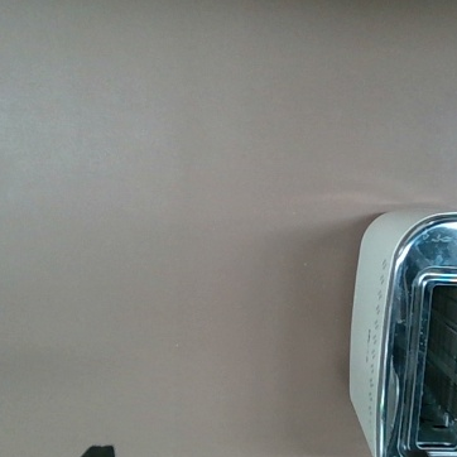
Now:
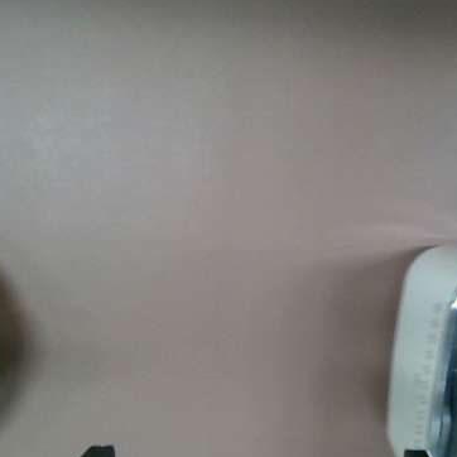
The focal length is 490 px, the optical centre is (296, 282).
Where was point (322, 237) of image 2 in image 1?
[279, 207]
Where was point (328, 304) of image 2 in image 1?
[288, 272]
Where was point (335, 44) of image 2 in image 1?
[284, 16]
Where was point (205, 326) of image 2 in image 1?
[168, 297]
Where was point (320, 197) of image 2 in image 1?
[275, 167]
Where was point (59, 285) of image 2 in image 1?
[23, 262]
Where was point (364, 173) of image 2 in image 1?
[317, 142]
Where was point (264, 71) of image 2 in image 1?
[216, 44]
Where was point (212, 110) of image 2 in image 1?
[167, 83]
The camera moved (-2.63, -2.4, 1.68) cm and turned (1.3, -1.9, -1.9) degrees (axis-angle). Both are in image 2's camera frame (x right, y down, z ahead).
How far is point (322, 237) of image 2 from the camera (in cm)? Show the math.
Same point in image 1: (279, 207)
Lens distortion: small
Corrected for the turn = (279, 207) rotated by (-1.3, 1.9, 1.9) degrees = (298, 218)
Disparity in x = 298 - 322 = -24 px
Pixels from centre = 298 - 296 = 2 px
Depth = (focal length × move right - pixels from centre × move ahead) / disparity = (490 × (-2.63) - 2 × 1.68) / (-24) = (-1288.7 - 3.36) / (-24) = -1292.06 / (-24) = 53.8 cm
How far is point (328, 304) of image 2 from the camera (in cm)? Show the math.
Same point in image 1: (288, 272)
Lens distortion: small
Corrected for the turn = (288, 272) rotated by (-1.3, 1.9, 1.9) degrees = (304, 283)
Disparity in x = 304 - 328 = -24 px
Pixels from centre = 304 - 296 = 8 px
Depth = (focal length × move right - pixels from centre × move ahead) / disparity = (490 × (-2.63) - 8 × 1.68) / (-24) = (-1288.7 - 13.44) / (-24) = -1302.14 / (-24) = 54.3 cm
